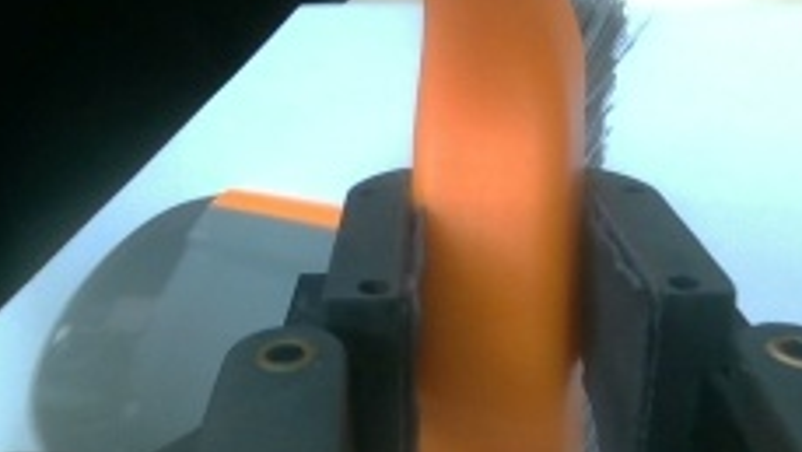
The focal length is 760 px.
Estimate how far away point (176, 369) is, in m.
0.313
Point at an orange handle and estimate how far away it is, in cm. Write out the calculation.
Position in the image: (481, 33)
Opposite edges: (415, 192), (580, 181)
Size in the image = sqrt((580 - 415)^2 + (192 - 181)^2) = 165 px
Actual size: about 2.0 cm
Distance from the camera = focal length * actual size / size in the image = 760 * 2.0 / 165 = 9.2 cm
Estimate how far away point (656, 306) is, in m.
0.074
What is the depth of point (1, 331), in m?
0.386
